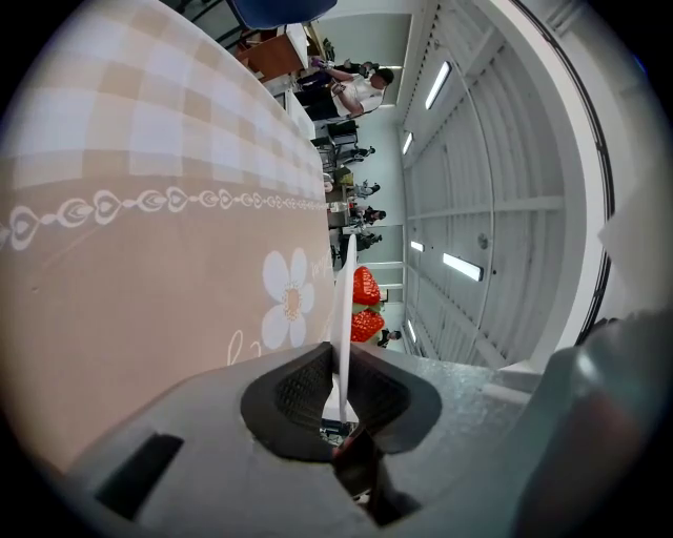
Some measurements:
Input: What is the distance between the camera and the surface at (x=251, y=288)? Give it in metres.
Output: 0.165 metres
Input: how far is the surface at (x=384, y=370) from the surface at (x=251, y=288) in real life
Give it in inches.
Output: 6.2 inches
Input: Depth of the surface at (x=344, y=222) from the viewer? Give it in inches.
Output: 119.5 inches
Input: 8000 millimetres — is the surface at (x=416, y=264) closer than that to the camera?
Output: yes
